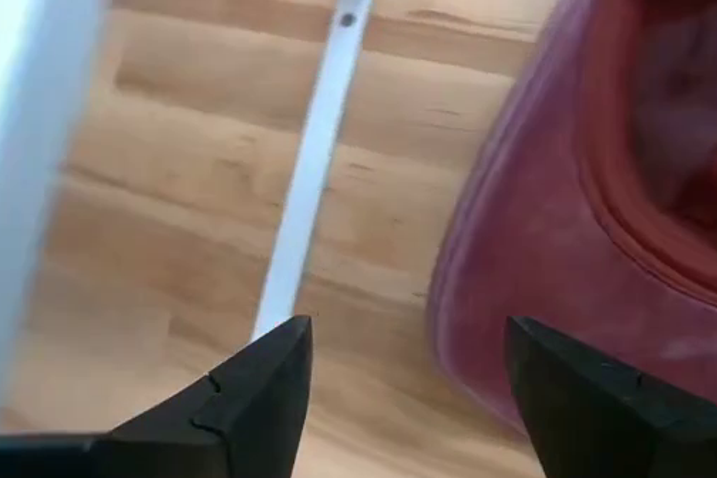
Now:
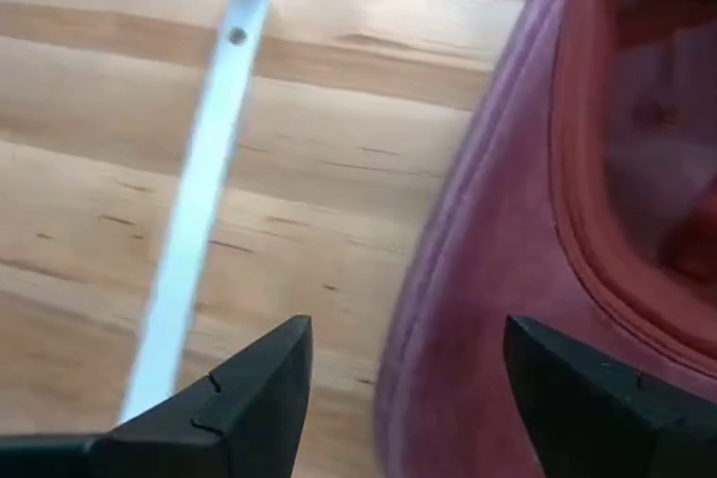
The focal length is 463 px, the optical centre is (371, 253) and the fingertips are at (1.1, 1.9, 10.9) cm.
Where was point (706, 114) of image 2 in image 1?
out of view
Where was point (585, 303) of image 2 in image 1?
[601, 238]
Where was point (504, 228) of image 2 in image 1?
[534, 175]
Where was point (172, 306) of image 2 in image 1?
[294, 238]
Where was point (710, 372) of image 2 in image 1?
[701, 297]
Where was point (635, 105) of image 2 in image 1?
[666, 73]
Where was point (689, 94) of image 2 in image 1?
[716, 64]
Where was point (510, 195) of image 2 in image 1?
[539, 152]
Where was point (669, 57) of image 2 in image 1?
[701, 31]
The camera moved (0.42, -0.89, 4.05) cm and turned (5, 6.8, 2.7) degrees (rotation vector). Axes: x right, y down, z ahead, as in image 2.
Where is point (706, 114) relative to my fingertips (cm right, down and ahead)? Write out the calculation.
In image 1: out of view, so can't triangulate
Depth ~ 13.2 cm
Right of the camera ~ 9.7 cm
Down from the camera ~ -4.0 cm
Offset = (right, down, depth) - fingertips = (9.7, -4.0, 13.2) - (1.1, 1.9, 10.9) = (8.6, -5.9, 2.3) cm
Would closing now pinch that exact spot? no
